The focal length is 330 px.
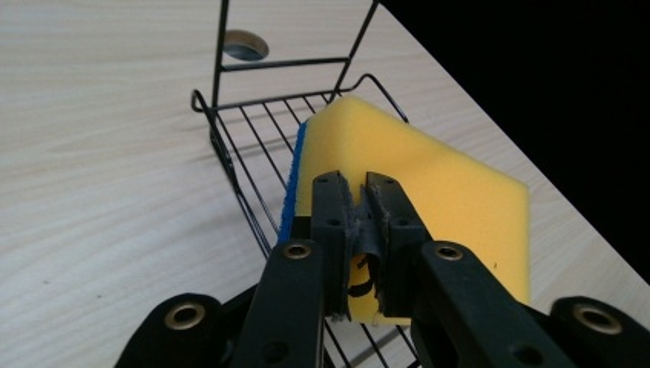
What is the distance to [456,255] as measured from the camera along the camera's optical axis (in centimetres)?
7.2

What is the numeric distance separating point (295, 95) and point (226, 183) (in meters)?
0.088

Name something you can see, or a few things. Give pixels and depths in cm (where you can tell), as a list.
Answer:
- yellow sponge [430, 177]: 14.8 cm
- wire rack [253, 146]

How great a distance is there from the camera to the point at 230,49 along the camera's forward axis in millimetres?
317

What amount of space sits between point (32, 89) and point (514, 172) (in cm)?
42.6

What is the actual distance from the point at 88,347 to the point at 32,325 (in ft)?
0.089

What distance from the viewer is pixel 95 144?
21.8 centimetres

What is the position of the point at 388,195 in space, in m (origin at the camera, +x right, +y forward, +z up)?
(0.018, 0.096, -0.003)

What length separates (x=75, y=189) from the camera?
0.649 feet

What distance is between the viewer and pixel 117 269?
0.182m

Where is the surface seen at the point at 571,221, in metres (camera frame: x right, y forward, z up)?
(0.253, 0.340, -0.038)

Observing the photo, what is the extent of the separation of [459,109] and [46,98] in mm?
385

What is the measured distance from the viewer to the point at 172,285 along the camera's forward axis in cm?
18.6

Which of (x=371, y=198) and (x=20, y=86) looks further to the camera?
(x=20, y=86)

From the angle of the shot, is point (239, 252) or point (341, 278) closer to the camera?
point (341, 278)

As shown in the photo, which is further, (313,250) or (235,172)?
(235,172)

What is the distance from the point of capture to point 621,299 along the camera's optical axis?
0.300 meters

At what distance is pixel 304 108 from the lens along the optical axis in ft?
0.997
